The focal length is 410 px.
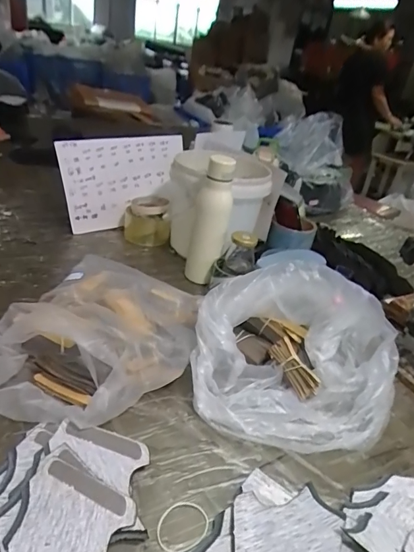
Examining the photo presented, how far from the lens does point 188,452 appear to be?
0.470m

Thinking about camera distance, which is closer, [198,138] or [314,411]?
[314,411]

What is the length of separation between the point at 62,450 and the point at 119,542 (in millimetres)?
109

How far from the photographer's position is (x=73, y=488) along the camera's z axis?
0.396 metres

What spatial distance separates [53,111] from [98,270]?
4.316 feet

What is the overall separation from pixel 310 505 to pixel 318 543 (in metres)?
0.043

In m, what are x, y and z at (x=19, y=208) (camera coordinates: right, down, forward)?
(-0.442, -0.159, 0.968)

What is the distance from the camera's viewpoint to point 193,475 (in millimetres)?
449

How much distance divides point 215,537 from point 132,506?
0.084m

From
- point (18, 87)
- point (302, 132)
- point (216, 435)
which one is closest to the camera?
point (216, 435)

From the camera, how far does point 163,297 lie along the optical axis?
638mm

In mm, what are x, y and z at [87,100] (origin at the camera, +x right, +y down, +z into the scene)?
(-528, -775, 1814)

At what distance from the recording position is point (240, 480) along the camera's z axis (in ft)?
1.473

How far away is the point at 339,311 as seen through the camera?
585mm

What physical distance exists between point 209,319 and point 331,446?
0.708 ft

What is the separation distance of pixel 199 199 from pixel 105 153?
313 mm

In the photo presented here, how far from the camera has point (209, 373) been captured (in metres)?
0.544

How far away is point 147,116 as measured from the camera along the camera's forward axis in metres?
2.073

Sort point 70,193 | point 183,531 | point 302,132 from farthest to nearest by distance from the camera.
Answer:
point 302,132 → point 70,193 → point 183,531

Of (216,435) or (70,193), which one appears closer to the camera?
(216,435)

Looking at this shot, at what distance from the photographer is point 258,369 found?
591 millimetres

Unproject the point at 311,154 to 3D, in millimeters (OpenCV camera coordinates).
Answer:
(306, -357, 1205)

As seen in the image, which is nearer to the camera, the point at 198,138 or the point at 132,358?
the point at 132,358
